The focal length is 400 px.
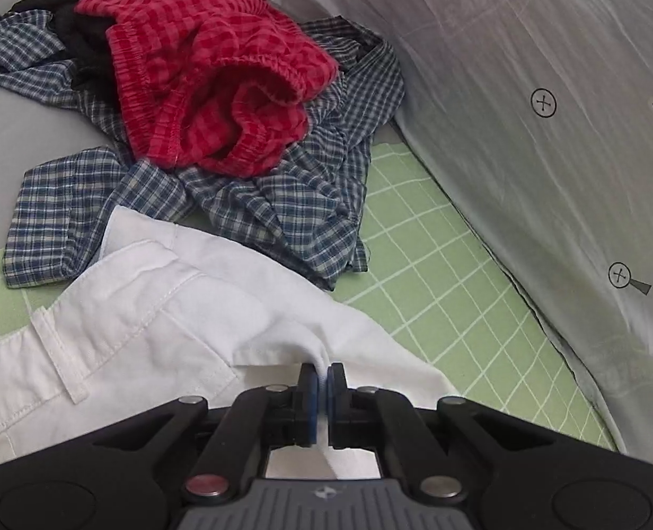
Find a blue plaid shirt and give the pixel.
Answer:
(240, 199)

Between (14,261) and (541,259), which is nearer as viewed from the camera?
(14,261)

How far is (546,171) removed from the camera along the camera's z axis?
350 mm

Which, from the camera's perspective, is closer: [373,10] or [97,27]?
[97,27]

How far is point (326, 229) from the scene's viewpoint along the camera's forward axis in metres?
0.274

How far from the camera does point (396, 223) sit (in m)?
0.364

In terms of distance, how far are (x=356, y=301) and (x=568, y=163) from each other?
254 millimetres

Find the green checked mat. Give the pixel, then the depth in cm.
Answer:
(431, 274), 35.1 cm

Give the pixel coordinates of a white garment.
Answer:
(155, 316)

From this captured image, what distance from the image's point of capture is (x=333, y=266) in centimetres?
26.7

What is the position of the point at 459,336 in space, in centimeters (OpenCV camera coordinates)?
(11.6, 6.2, 33.0)

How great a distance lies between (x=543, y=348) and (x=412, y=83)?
0.343 metres

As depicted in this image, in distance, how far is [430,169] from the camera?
0.440 metres

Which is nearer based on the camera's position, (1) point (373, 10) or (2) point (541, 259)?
(2) point (541, 259)

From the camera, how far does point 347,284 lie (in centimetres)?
30.3

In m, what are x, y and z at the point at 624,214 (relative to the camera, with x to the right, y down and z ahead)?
(0.289, -0.052, 0.303)

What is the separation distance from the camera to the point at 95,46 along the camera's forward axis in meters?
0.260

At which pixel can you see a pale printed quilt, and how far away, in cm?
[563,104], 31.0 cm

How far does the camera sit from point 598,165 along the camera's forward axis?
0.307 meters

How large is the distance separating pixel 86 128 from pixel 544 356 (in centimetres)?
49.4

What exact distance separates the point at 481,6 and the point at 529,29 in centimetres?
6.3
